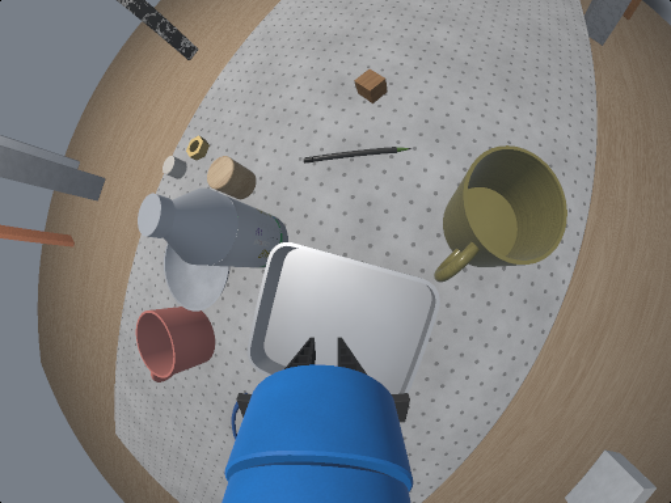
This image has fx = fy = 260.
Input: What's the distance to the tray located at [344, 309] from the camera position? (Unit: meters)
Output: About 0.271 m
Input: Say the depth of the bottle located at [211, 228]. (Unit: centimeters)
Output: About 17.8 cm
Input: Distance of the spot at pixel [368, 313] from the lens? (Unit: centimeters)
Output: About 26.4 cm
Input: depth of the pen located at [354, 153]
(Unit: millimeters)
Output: About 278 mm
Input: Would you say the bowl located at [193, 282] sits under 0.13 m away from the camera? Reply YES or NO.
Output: NO
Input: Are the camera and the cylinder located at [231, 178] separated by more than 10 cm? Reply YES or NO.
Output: YES
